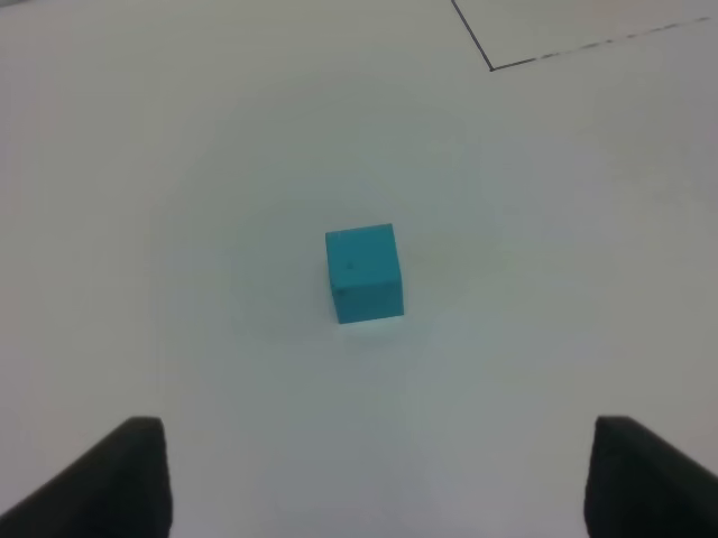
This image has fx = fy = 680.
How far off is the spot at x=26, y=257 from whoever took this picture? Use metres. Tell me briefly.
Looking through the camera, the spot at x=26, y=257 is about 0.437 m away.
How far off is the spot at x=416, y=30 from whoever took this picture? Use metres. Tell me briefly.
Looking through the camera, the spot at x=416, y=30 is about 0.535 m away.
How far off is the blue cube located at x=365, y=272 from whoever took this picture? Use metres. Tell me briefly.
Looking through the camera, the blue cube located at x=365, y=272 is about 0.369 m away.
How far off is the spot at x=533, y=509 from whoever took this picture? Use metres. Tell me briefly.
Looking through the camera, the spot at x=533, y=509 is about 0.325 m away.
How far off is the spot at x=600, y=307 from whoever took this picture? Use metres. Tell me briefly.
Looking through the camera, the spot at x=600, y=307 is about 0.384 m away.
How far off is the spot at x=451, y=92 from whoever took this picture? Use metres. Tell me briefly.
Looking through the camera, the spot at x=451, y=92 is about 0.493 m away.
